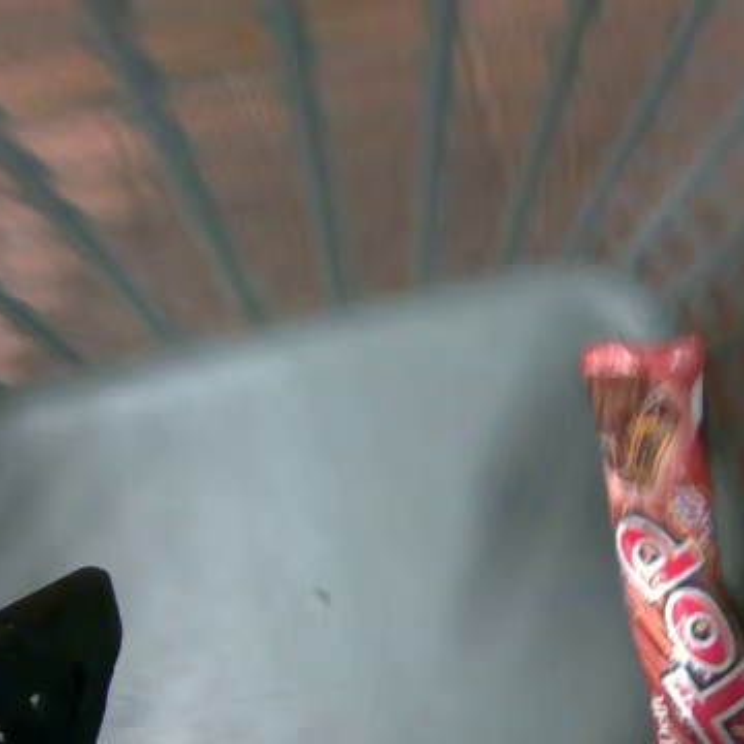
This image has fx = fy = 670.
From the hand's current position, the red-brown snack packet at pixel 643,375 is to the right.
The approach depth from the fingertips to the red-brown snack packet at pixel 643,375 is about 18.4 centimeters.
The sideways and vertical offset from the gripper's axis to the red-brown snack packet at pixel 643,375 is 8.8 centimeters to the right and 5.3 centimeters down.
